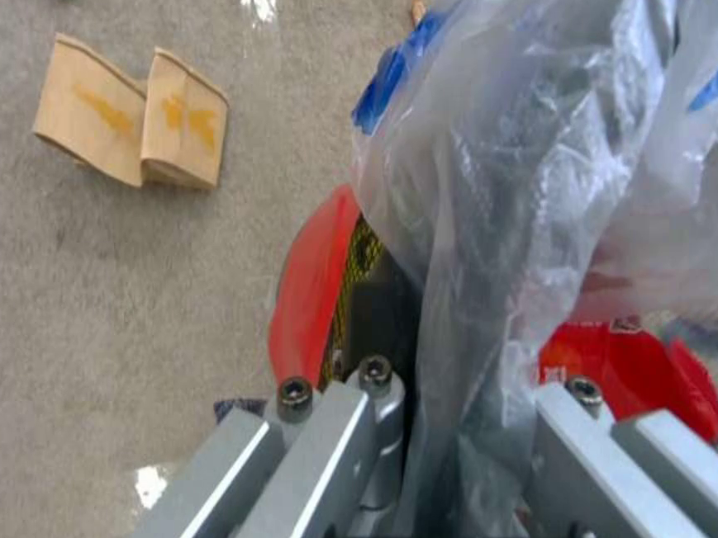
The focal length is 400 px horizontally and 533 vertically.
The direct distance between the folded brown cardboard scrap at (133, 115) and the surface at (11, 283) works out to 0.16 meters.
The vector from the surface at (40, 29) to the surface at (132, 269) has a length of 0.20 meters.
From the lens, the folded brown cardboard scrap at (133, 115) is about 0.38 meters away.
The distance from the camera to the surface at (40, 29) is 0.41 meters.
From the surface at (105, 165) to the surface at (103, 295) it is 0.10 meters.
In this image, the depth of the surface at (11, 283) is roughly 0.37 meters.
